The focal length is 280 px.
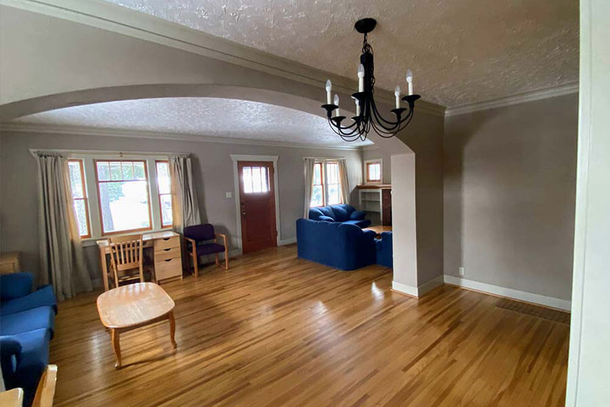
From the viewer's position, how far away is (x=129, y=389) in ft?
7.02

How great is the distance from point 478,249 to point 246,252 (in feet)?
14.0

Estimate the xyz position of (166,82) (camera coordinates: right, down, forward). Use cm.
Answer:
(-76, -67, 153)

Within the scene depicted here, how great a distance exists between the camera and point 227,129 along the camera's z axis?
4.57 m

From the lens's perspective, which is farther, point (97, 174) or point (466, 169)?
point (97, 174)

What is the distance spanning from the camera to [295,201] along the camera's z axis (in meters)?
6.78

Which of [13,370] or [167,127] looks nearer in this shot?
[13,370]

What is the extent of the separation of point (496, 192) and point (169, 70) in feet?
11.9

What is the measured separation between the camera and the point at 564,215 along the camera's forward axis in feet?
9.80

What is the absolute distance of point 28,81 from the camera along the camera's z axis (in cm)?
117

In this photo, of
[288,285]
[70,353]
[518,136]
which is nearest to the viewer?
[70,353]

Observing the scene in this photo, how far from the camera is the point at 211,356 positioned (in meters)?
2.48

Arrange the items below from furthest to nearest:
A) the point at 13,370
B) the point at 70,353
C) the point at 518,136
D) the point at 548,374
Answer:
1. the point at 518,136
2. the point at 70,353
3. the point at 548,374
4. the point at 13,370

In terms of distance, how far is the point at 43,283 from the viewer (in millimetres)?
3795

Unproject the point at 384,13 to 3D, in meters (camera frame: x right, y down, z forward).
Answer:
(0.42, -1.00, 1.46)

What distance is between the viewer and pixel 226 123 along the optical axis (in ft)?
13.4

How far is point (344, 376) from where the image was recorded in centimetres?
218

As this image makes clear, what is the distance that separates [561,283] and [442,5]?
327cm

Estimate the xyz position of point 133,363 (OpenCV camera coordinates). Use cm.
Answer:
(-150, 140, 243)

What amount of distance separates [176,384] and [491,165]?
396 centimetres

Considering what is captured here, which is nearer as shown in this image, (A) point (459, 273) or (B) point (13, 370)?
(B) point (13, 370)

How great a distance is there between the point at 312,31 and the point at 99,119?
3.34 metres

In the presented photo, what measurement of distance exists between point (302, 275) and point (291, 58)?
3.31m
